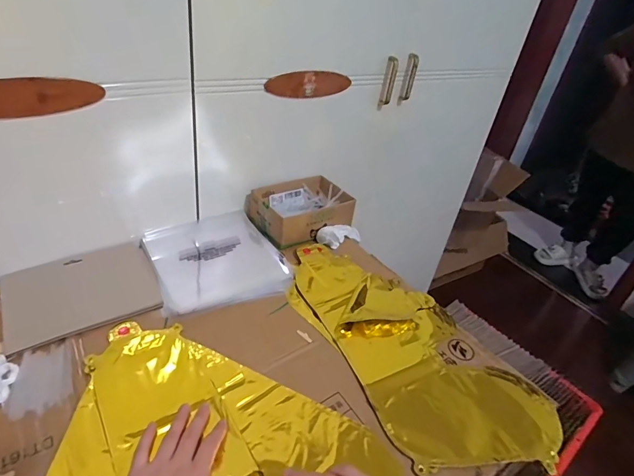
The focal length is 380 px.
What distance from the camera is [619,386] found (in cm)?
182.1

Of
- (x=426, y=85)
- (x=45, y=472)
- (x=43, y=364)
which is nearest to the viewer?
(x=45, y=472)

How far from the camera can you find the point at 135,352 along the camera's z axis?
51.0 cm

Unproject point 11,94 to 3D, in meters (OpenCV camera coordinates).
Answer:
(-0.391, -0.184, 0.460)

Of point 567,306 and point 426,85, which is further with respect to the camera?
point 567,306

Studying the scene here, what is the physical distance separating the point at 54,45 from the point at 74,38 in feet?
0.104

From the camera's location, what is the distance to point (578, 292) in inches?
94.09

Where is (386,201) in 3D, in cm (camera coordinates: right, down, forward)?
(27.0, -14.8, 149.7)

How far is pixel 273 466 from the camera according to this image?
0.431 m

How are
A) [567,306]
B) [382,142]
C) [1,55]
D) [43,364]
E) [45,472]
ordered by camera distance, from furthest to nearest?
[567,306] > [382,142] > [1,55] > [43,364] > [45,472]

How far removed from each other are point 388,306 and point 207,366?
0.974 ft

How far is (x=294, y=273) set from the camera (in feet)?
2.196

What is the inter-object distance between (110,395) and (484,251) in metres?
1.895

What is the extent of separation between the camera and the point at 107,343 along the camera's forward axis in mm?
514

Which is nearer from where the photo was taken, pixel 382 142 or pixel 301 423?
pixel 301 423

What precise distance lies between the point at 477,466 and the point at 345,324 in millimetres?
234

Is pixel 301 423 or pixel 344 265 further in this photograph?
pixel 344 265

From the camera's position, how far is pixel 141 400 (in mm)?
464

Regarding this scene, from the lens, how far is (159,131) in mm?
640

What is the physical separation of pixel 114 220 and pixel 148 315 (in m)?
0.215

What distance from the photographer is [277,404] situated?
1.592 feet

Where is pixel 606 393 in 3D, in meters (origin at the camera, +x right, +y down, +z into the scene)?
(1.342, 0.714, 1.885)

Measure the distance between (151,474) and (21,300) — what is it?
343 millimetres
